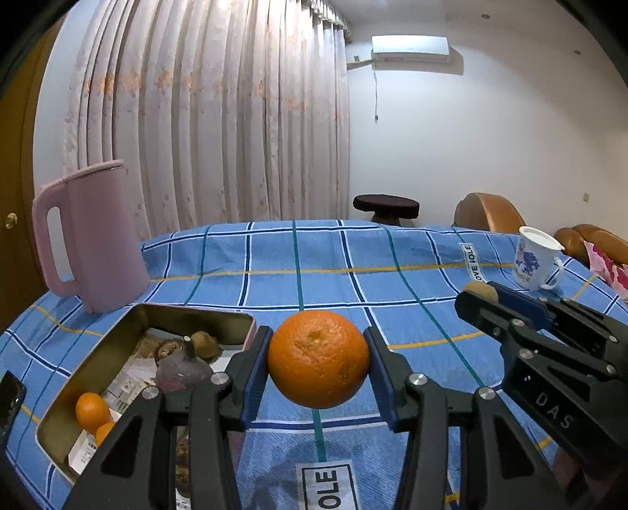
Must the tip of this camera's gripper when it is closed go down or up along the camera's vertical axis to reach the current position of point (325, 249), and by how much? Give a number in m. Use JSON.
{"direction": "up", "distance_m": 0.068}

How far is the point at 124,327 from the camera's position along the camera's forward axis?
0.608 feet

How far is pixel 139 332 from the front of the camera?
21.0 centimetres

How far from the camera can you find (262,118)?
1.194 m

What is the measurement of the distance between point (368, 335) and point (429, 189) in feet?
8.481

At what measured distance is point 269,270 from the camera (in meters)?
0.360

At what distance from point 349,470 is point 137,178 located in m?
1.056

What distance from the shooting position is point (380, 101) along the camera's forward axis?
6.656 feet

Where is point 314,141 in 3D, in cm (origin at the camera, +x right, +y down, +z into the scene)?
(-1.6, -109.9, 185.1)

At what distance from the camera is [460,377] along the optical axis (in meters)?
0.180

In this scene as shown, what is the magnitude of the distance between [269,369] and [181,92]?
1.225 m

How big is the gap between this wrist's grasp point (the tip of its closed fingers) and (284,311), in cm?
15.9

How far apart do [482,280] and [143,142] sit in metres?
1.199

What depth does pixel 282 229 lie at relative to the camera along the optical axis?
394 millimetres

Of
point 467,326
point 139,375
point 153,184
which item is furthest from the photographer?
point 153,184

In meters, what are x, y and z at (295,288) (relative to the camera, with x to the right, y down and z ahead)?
(-0.028, 0.025, 0.329)

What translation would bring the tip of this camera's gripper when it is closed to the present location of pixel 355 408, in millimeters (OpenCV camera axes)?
(31, 73, 34)

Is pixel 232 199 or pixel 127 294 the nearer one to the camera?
pixel 127 294

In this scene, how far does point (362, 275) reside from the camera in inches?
14.02

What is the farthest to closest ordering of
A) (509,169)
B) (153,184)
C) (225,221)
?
1. (509,169)
2. (225,221)
3. (153,184)

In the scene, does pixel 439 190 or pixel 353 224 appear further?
pixel 439 190

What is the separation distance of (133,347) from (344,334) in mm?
240

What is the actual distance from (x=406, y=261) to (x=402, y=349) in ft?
0.613

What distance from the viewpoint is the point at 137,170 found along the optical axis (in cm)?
69.4

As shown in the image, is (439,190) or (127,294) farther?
(439,190)

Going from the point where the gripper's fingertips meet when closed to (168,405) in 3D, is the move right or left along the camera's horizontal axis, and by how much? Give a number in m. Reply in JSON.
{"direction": "left", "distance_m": 0.051}

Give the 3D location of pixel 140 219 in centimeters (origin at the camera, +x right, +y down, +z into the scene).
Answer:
(-70.9, -20.7, 76.9)
